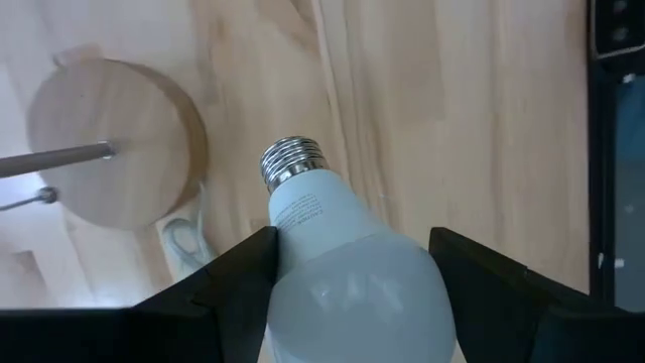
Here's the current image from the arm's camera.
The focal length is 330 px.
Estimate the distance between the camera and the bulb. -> 84 mm
